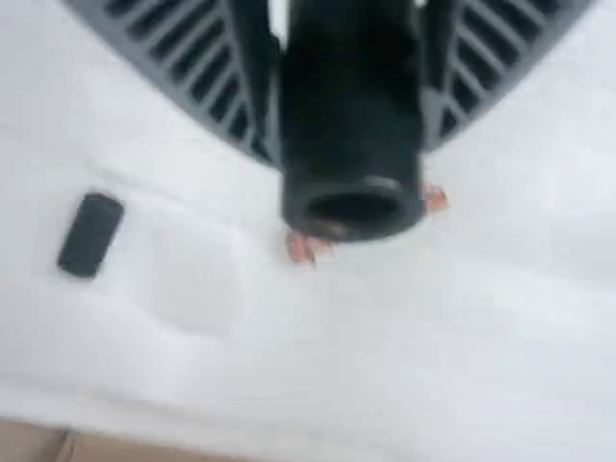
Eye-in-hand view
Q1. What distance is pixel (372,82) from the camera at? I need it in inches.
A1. 4.1 inches

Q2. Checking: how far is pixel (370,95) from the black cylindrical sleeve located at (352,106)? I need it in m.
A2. 0.005 meters

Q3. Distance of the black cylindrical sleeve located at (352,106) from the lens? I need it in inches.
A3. 4.0 inches

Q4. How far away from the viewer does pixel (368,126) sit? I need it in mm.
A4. 101 millimeters

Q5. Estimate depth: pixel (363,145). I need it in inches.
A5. 3.9 inches

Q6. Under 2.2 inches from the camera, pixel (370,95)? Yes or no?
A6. No

